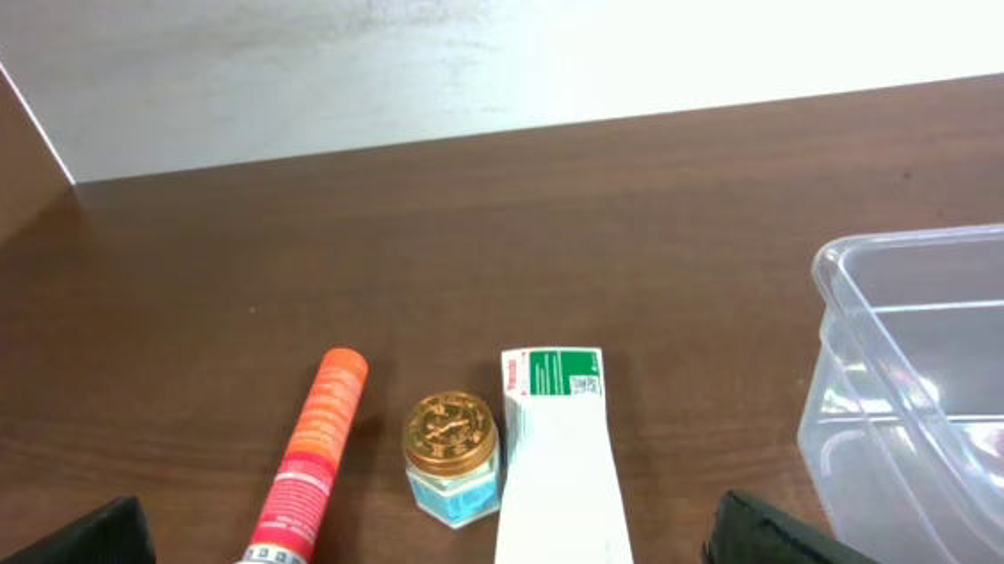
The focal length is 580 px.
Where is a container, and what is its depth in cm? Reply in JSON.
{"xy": [453, 452], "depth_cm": 23.6}
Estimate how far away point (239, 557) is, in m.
0.270
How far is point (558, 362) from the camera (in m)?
0.290
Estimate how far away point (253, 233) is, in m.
0.517
